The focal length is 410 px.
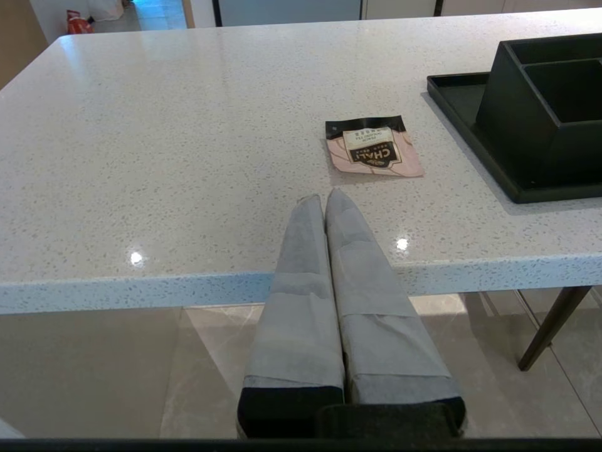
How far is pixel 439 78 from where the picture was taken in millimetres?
514

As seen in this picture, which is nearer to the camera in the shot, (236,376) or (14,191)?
(14,191)

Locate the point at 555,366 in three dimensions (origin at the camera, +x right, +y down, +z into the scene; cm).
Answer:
(74.6, 41.3, 121.7)

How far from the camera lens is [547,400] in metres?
1.151

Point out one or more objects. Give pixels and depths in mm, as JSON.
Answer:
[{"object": "sachet", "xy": [374, 145], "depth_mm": 431}, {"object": "tray", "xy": [464, 112], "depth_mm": 475}]

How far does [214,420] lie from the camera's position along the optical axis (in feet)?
3.601

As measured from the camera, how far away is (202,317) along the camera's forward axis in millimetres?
1317

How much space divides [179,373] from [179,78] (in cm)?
91.7

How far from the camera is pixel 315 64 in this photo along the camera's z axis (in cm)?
58.4

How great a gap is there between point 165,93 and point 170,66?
0.082m

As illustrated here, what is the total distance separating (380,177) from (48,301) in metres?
0.316

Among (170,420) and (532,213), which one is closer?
(532,213)

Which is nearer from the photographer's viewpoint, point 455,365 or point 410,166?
point 410,166

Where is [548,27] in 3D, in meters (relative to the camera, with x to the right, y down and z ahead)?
(0.396, -0.318, 0.672)

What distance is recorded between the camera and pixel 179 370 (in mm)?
1194

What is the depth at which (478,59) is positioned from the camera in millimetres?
593

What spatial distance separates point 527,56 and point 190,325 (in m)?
1.167

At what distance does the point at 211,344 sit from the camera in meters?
1.253
